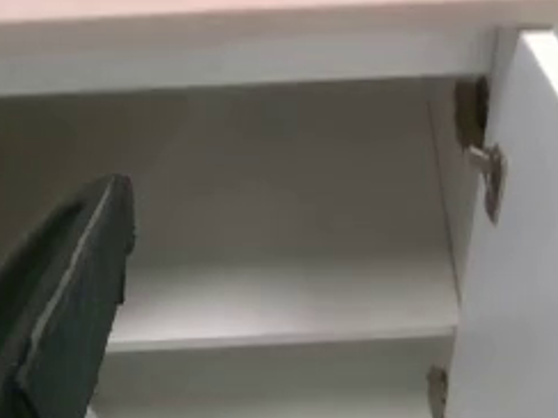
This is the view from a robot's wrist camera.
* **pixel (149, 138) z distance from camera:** 34.0in
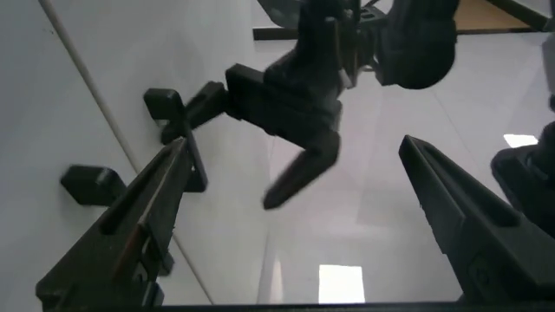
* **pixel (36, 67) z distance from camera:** 4.9in
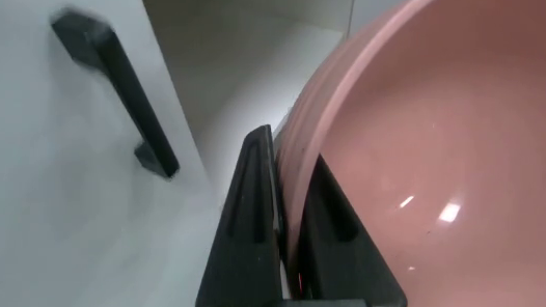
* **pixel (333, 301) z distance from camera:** 2.5in
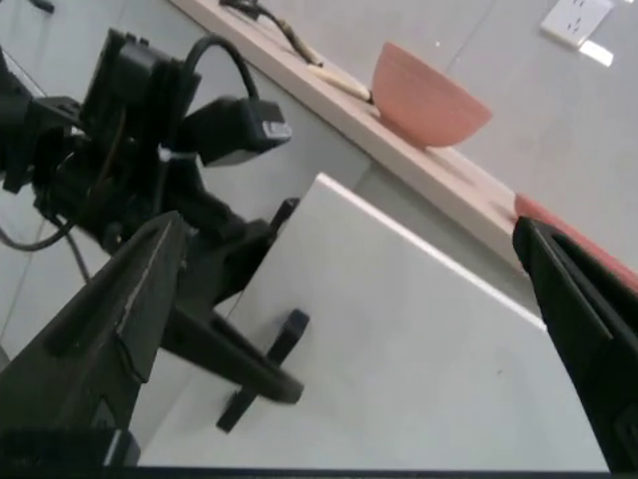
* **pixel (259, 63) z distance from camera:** 16.7in
